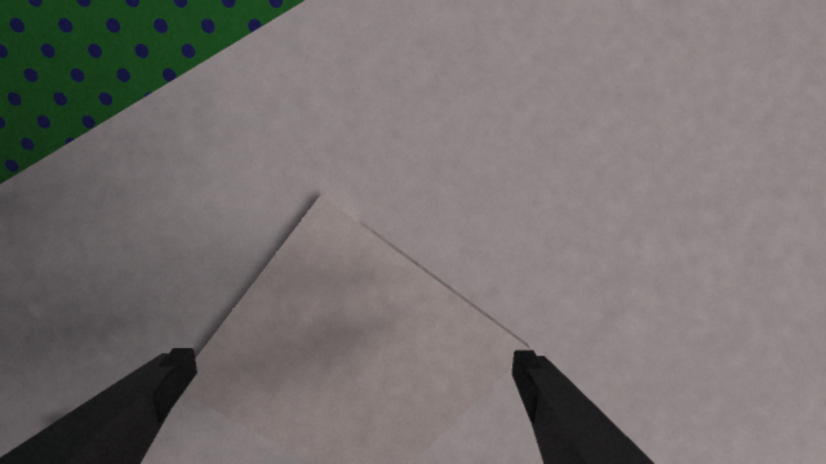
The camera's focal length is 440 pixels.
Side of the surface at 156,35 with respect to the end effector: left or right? Confirmed: left.
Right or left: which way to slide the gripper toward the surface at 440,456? Should be right.
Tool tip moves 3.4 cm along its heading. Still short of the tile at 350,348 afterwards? yes
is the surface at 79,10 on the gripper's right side no
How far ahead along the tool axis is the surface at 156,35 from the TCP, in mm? 53 mm in the pointing direction.
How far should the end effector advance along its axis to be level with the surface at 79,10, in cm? Around 5 cm forward.
